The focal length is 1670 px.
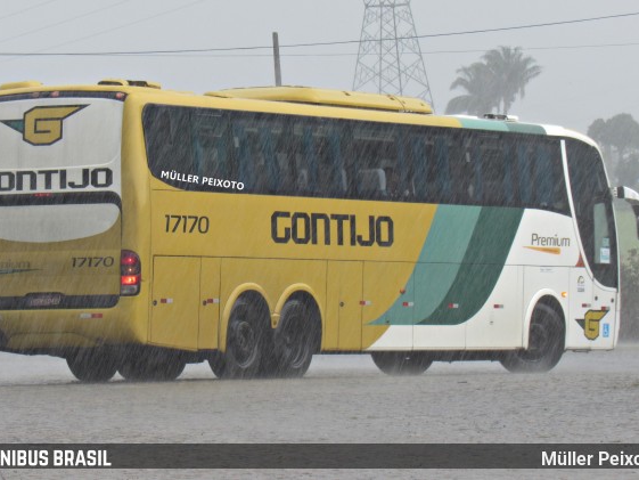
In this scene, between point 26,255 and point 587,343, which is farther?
point 587,343

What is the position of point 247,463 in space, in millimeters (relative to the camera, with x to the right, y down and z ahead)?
(-504, 1567, 11714)

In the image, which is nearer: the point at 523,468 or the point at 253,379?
the point at 523,468

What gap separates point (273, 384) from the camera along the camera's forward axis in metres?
20.3

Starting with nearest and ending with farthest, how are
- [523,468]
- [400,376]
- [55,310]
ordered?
[523,468], [55,310], [400,376]

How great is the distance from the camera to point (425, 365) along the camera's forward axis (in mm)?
25924

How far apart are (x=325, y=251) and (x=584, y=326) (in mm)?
5848

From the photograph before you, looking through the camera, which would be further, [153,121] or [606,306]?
[606,306]

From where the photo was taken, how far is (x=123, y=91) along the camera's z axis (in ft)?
66.0

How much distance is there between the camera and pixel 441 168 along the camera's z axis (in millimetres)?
24237

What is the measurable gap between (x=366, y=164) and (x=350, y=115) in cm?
72

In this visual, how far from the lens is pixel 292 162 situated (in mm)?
22154

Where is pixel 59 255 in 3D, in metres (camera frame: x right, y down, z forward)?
(-3.14, 0.19, 20.16)

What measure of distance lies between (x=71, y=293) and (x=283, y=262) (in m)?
3.22

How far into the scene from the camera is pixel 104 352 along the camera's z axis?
22270mm

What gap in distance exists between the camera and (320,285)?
22.6m

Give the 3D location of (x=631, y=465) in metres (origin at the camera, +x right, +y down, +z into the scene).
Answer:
(2.17, 1.57, 11.62)

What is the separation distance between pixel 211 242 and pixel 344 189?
2.58 meters

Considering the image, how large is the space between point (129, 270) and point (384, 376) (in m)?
5.30

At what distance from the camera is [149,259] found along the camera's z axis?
65.8 ft

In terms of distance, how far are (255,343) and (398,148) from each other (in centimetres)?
386

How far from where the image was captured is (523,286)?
25.7 metres

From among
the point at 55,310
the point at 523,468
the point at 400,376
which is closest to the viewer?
the point at 523,468
